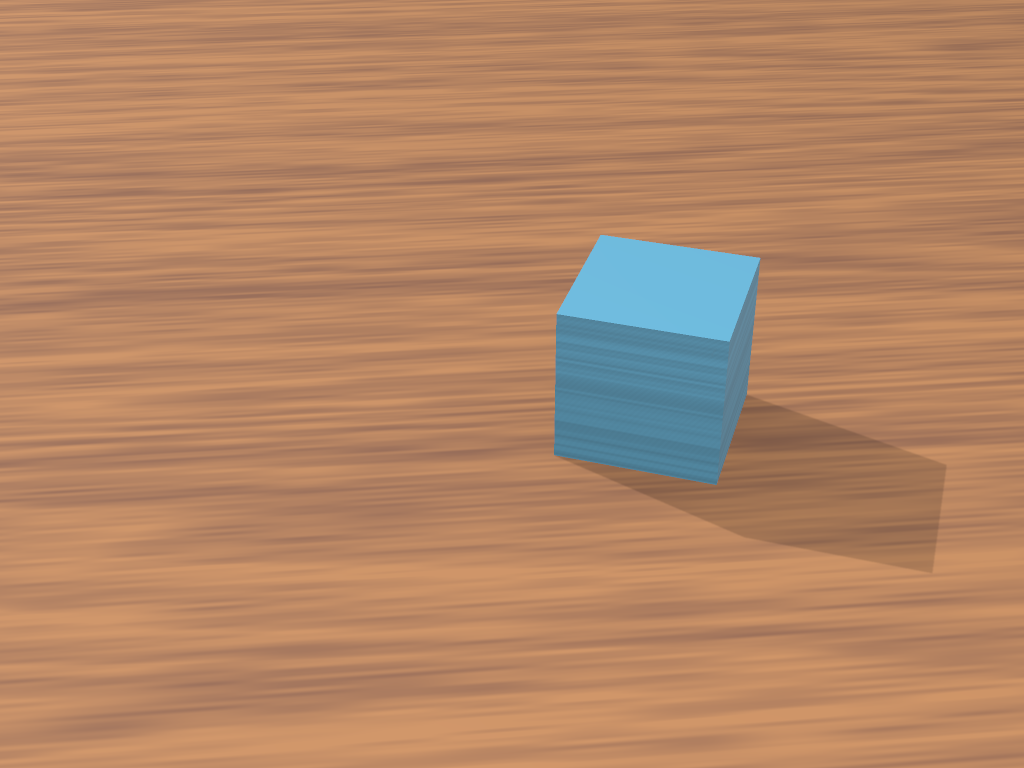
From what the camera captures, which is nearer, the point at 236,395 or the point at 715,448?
the point at 715,448

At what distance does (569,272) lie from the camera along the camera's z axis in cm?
41.0

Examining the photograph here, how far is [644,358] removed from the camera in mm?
321

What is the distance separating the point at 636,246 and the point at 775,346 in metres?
0.054

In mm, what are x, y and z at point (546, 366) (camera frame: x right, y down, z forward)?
(8, -4, 372)

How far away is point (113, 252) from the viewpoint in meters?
0.419

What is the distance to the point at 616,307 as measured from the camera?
324 mm

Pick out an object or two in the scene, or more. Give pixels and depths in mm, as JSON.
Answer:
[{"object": "cube", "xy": [654, 357], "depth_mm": 320}]

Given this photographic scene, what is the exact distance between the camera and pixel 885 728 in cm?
27.4

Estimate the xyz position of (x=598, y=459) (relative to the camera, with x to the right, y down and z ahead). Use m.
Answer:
(0.019, 0.017, 0.339)

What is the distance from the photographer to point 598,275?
33.5 centimetres

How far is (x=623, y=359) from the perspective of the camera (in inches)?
12.70

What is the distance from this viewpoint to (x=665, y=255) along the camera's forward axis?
342 mm

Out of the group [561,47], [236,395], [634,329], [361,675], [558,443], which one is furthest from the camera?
[561,47]

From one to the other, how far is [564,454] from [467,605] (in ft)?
0.173

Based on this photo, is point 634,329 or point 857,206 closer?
point 634,329

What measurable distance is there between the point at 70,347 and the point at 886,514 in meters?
0.198

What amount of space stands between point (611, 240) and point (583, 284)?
21 mm
